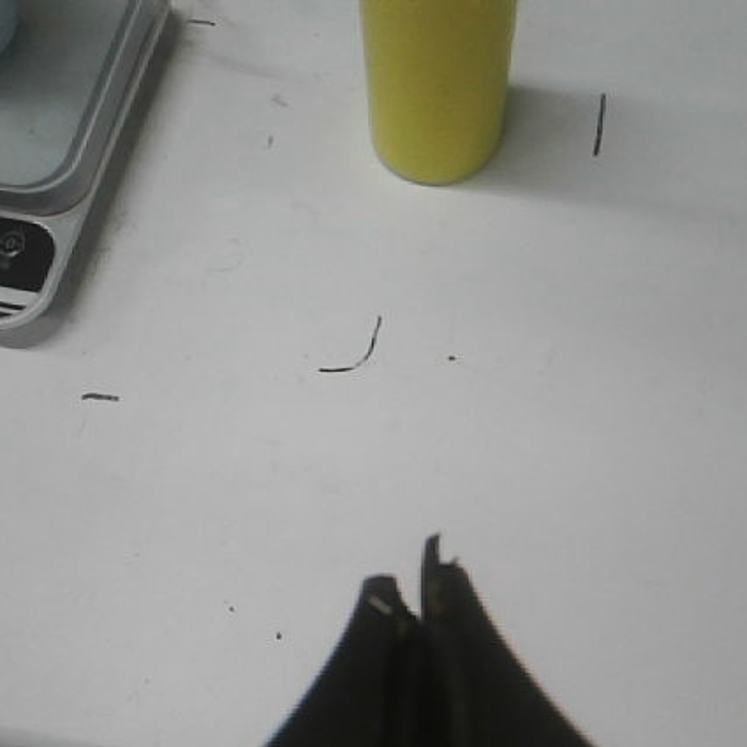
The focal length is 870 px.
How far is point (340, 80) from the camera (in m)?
0.435
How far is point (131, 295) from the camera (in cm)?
38.4
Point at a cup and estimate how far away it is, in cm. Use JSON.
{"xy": [436, 53], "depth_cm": 32.5}
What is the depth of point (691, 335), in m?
0.372
